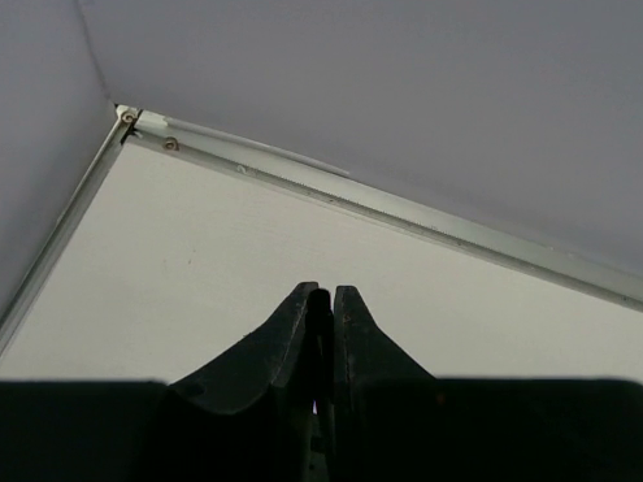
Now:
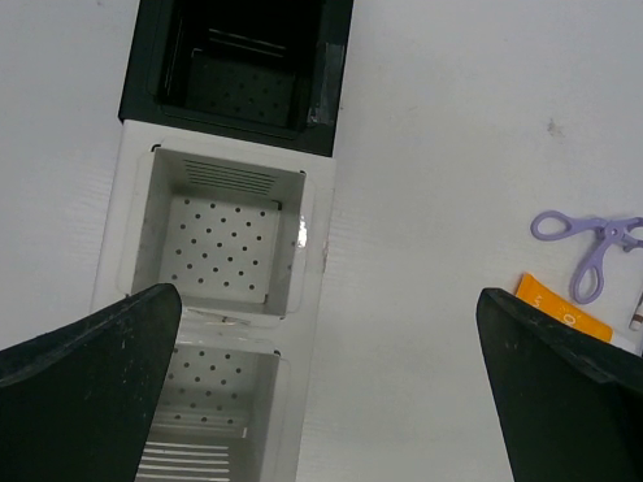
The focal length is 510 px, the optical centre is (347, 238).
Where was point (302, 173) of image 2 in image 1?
out of view
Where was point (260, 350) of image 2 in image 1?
out of view
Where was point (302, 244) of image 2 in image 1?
out of view
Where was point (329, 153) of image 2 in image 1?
out of view
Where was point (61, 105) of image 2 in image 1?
out of view
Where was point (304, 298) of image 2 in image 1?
out of view
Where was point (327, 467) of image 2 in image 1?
out of view
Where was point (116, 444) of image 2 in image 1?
on the gripper
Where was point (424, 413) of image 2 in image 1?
out of view
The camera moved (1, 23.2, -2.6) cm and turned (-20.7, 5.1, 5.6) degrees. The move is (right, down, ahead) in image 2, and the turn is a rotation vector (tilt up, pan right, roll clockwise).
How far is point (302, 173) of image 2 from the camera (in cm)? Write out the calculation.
In image 1: out of view, so can't triangulate
Depth: about 26.1 cm
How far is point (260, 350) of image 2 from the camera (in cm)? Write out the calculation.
In image 1: out of view, so can't triangulate
Depth: about 24.6 cm
